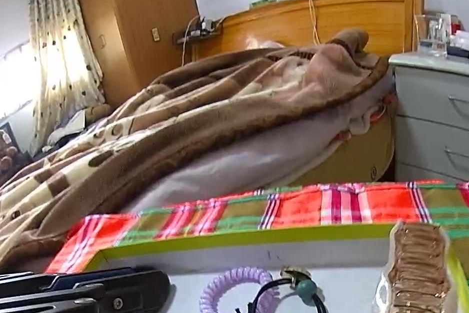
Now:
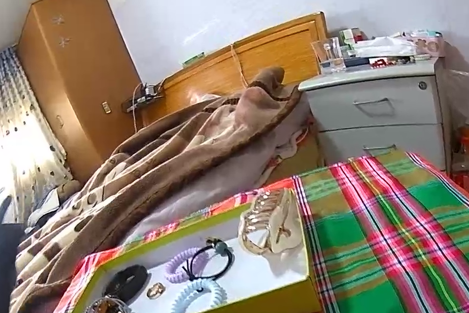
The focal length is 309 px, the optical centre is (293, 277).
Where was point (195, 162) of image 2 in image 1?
[254, 115]
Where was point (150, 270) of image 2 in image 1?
[174, 279]
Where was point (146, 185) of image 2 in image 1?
[185, 129]
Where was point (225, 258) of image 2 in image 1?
[312, 310]
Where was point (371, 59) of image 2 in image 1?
out of view
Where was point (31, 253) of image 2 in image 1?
[38, 180]
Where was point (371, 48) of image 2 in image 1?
out of view
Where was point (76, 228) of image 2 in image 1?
[91, 163]
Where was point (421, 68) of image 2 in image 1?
out of view
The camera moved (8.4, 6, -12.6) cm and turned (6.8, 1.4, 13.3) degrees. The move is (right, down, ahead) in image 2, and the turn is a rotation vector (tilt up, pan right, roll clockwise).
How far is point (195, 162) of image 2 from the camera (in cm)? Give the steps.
Match in image 1: (254, 115)
Lens distortion: too large to triangulate
Estimated depth ≈ 66.4 cm
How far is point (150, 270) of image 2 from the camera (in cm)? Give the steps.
Match in image 1: (174, 279)
Lens distortion: too large to triangulate
Estimated depth ≈ 35.5 cm
